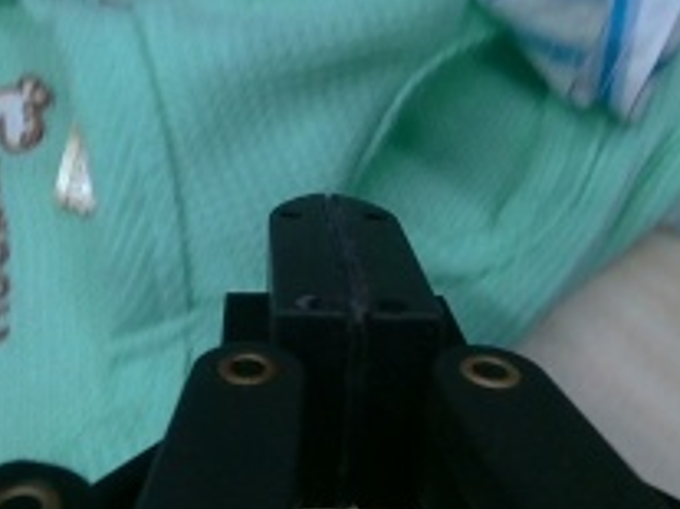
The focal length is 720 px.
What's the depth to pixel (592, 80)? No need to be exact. It's roughly 0.14 metres from the lens.
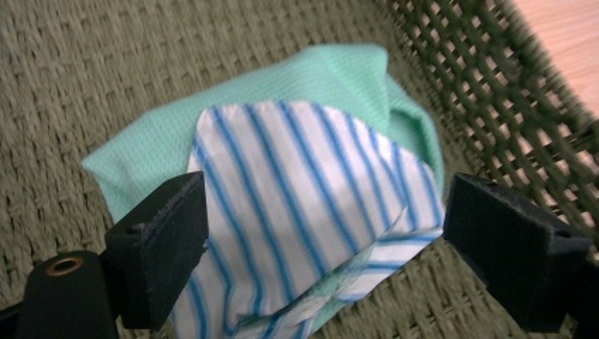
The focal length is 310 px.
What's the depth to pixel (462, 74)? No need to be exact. It's roughly 0.17 metres from the lens.
